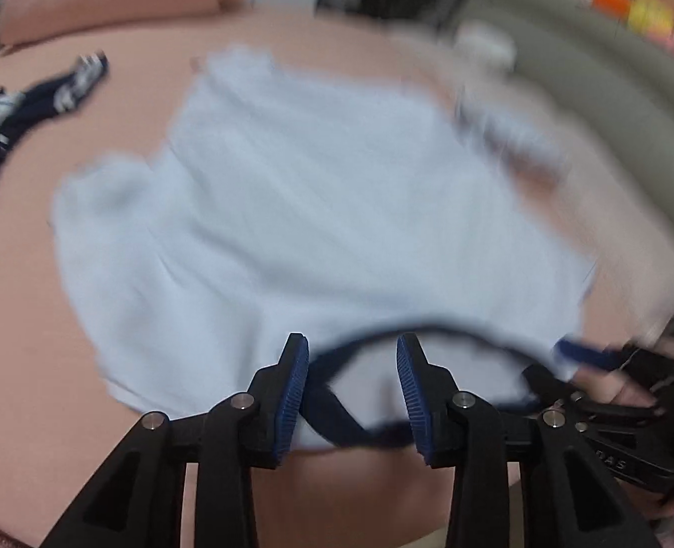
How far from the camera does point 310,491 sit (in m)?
0.127

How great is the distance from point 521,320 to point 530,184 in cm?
29.7

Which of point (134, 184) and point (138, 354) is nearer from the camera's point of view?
point (138, 354)

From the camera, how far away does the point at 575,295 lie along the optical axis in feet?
0.773

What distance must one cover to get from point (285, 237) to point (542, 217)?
379 mm

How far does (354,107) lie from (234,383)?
1.227ft

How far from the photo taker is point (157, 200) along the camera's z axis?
185 millimetres

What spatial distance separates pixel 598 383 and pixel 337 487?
0.892ft

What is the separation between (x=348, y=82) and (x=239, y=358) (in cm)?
49.9

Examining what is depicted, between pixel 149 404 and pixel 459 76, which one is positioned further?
pixel 459 76

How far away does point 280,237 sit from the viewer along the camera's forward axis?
197 millimetres

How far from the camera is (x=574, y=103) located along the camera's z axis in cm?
62.4

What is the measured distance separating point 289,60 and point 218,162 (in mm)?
408

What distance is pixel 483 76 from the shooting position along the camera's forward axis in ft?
2.385

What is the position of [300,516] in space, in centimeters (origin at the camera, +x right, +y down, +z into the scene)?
(-2.0, 12.1, 11.7)

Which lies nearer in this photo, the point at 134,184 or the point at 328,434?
the point at 328,434

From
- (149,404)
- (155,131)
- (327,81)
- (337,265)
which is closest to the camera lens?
(149,404)

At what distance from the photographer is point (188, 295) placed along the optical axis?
0.155m

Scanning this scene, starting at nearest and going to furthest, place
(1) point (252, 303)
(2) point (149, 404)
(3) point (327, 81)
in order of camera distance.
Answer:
(2) point (149, 404) → (1) point (252, 303) → (3) point (327, 81)

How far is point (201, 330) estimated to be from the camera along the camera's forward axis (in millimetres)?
149

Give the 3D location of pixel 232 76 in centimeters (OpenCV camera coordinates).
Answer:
(-14.3, -25.8, 32.7)

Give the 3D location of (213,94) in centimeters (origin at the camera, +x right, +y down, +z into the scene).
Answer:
(-15.0, -21.0, 29.6)

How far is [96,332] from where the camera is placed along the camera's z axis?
129 millimetres
